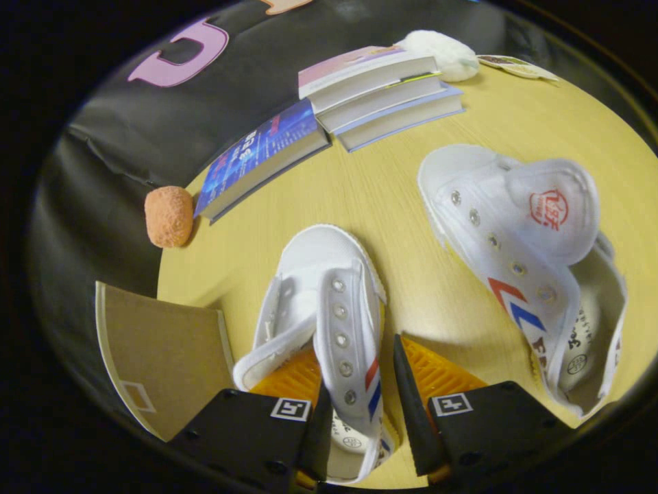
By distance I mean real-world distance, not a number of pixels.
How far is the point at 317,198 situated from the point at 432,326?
0.186 meters

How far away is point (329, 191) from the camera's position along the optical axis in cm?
24.0

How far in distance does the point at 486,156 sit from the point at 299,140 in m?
0.221

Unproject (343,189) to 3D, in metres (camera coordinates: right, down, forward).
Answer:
(0.014, -0.069, 0.230)

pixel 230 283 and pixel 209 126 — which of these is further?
pixel 209 126

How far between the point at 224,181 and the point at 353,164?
0.210 metres

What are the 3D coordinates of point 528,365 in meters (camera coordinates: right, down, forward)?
(0.123, 0.087, 0.080)

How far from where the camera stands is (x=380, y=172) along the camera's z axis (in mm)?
215

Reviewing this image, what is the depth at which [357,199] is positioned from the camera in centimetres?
21.4

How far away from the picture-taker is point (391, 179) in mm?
204

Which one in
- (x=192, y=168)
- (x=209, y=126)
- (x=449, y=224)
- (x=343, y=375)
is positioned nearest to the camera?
(x=343, y=375)

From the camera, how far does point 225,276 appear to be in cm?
27.7

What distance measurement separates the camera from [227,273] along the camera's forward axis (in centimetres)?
27.7

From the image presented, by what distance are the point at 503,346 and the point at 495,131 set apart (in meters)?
0.243

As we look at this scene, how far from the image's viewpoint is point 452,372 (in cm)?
8.1

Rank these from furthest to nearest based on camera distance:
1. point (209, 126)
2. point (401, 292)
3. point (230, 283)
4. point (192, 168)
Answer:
point (192, 168) → point (209, 126) → point (230, 283) → point (401, 292)

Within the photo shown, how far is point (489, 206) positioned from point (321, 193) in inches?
7.27

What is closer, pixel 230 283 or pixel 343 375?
pixel 343 375

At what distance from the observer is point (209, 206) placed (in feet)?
1.071

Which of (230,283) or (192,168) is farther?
(192,168)

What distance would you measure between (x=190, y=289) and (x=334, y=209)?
0.293 metres

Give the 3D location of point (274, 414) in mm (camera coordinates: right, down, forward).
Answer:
(-23, 67, 56)

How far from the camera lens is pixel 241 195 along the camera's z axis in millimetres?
334
